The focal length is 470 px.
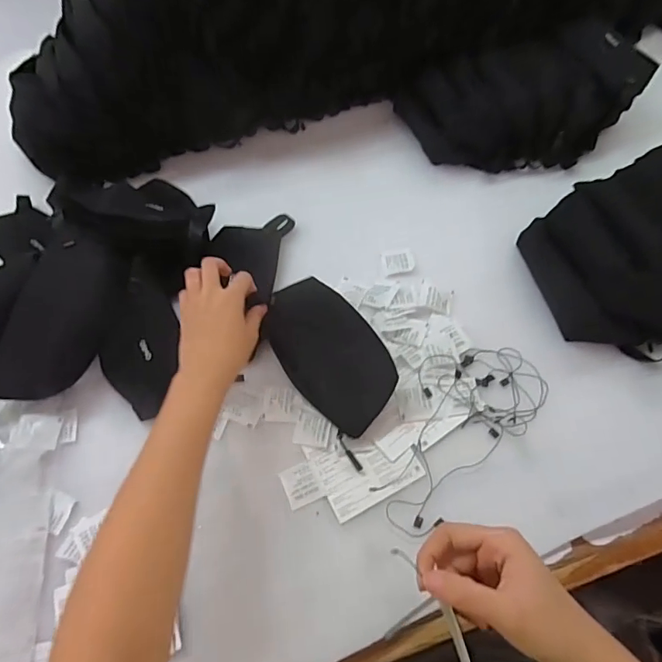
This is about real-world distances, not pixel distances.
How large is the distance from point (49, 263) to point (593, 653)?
596mm

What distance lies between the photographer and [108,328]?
554 mm

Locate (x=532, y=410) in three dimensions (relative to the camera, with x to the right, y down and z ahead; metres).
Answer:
(0.214, 0.084, 0.497)

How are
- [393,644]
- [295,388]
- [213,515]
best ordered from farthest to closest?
[295,388]
[213,515]
[393,644]

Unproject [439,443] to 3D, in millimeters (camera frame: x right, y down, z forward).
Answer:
(114, 118, 491)

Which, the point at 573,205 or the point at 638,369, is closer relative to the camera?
the point at 638,369

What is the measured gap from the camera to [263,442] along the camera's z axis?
1.665 feet

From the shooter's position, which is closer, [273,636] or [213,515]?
[273,636]

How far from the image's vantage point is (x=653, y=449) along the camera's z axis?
18.51 inches

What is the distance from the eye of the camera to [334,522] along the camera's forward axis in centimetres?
45.8

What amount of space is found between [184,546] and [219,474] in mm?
153

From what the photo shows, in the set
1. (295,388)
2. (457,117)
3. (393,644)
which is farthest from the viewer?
(457,117)

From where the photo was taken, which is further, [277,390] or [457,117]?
[457,117]

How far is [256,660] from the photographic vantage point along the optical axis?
0.411 metres

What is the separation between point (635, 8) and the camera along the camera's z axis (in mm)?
768

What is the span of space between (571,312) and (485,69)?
0.372 meters

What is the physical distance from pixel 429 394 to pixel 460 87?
1.486 ft

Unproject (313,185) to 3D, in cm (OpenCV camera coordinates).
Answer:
(-2.5, -21.4, 68.9)

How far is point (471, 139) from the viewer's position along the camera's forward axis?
0.677 meters

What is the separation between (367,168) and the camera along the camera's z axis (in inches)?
27.48

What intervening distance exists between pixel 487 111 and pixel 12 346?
0.671 m

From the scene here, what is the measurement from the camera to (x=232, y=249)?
60.2 centimetres

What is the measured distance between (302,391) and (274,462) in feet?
0.270
